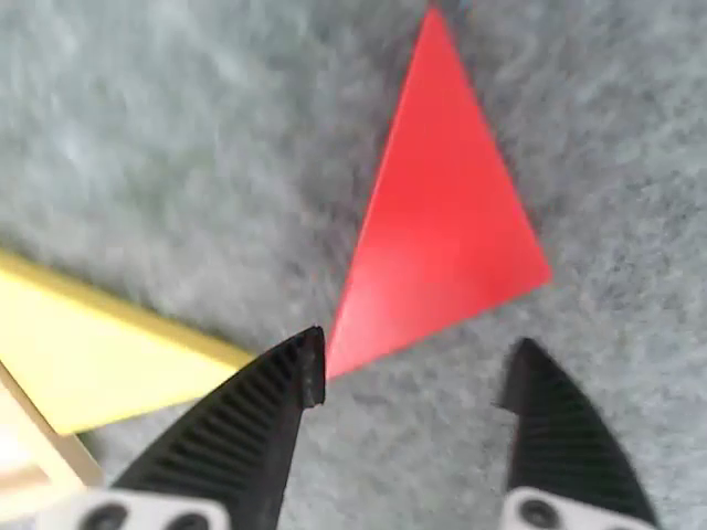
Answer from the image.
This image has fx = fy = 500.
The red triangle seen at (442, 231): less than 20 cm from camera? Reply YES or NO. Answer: YES
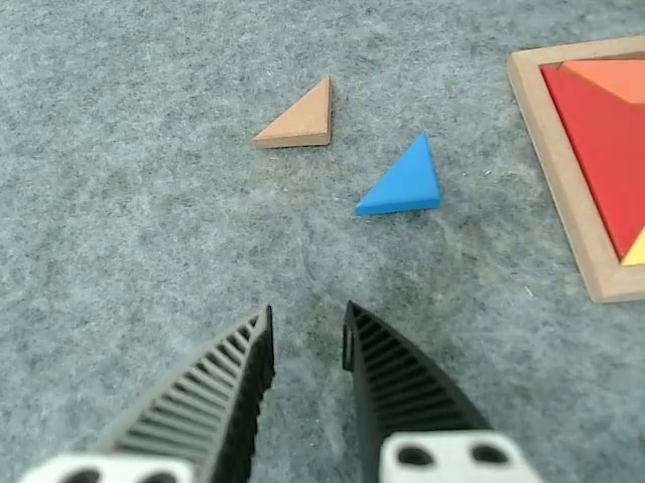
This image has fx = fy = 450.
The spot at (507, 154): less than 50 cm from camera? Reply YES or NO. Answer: YES
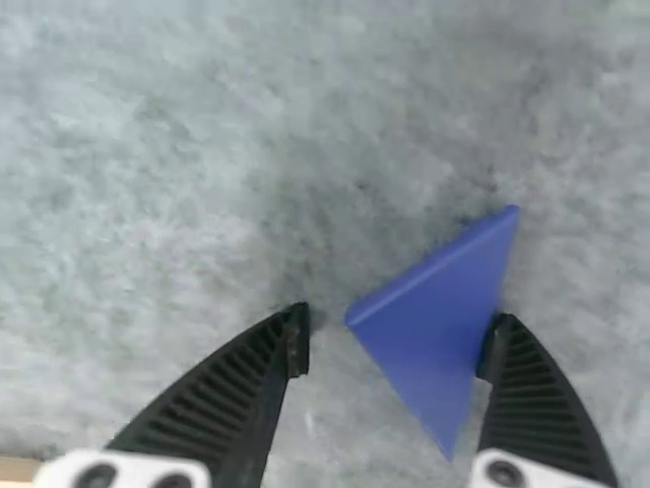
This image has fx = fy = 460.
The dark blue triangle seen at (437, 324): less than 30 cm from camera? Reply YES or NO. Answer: YES
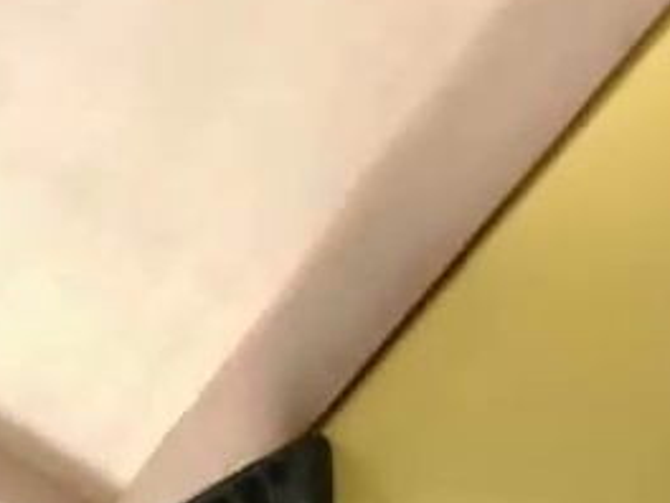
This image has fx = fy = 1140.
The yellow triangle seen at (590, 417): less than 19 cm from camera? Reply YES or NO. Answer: YES
